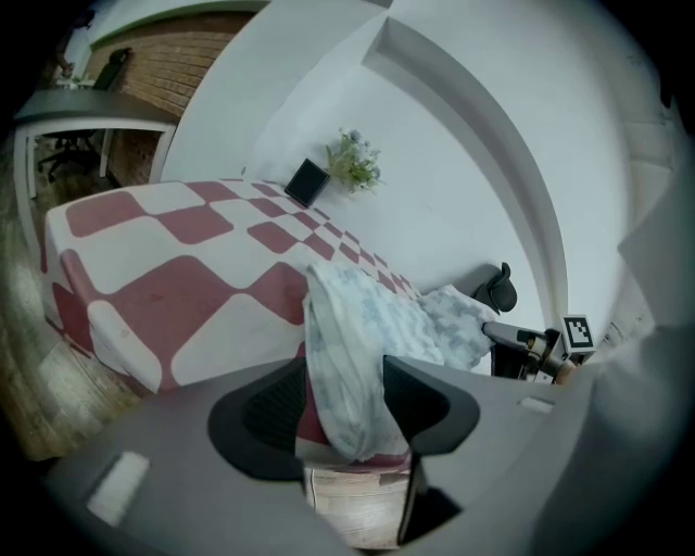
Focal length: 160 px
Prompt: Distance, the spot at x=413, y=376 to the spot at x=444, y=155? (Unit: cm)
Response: ~74.4cm

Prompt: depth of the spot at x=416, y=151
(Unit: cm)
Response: ~49.4cm

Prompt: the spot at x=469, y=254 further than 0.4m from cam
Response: yes

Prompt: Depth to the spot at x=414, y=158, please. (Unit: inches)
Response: ~19.9in

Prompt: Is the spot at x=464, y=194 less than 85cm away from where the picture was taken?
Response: yes

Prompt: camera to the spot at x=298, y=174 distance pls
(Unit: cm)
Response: ~42.1cm

